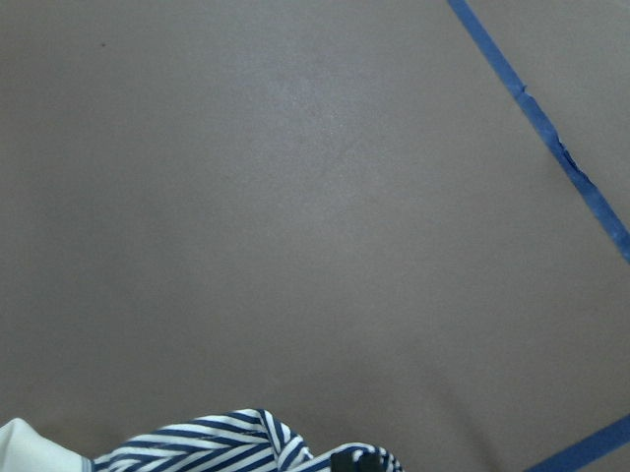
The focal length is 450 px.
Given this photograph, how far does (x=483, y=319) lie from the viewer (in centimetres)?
23.0

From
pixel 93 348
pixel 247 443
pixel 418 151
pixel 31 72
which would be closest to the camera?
pixel 247 443

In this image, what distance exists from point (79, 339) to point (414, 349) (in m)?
0.17

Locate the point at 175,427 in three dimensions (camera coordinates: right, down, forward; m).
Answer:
(-0.066, 0.091, 0.214)

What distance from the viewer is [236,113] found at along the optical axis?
10.77 inches

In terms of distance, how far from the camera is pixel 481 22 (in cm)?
28.4

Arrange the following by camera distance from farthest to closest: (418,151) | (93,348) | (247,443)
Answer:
(418,151) → (93,348) → (247,443)

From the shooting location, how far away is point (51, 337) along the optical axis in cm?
23.8

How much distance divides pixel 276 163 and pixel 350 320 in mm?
98

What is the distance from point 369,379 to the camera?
224 millimetres

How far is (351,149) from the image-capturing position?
0.26 m

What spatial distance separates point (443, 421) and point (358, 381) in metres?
0.04

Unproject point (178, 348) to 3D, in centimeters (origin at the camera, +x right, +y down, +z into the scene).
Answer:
(-7.1, 5.9, 23.3)

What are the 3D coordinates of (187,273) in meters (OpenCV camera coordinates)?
(-0.069, 0.021, 0.245)

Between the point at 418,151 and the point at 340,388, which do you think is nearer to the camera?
the point at 340,388

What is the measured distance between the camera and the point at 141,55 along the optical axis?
0.29 metres

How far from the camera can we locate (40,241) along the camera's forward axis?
0.835ft

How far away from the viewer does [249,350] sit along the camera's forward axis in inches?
9.11

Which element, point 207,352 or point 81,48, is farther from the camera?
point 81,48

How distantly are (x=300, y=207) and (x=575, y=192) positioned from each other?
150 millimetres

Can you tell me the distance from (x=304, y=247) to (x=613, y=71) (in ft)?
0.69

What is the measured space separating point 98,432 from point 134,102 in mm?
187

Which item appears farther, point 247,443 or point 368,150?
point 368,150
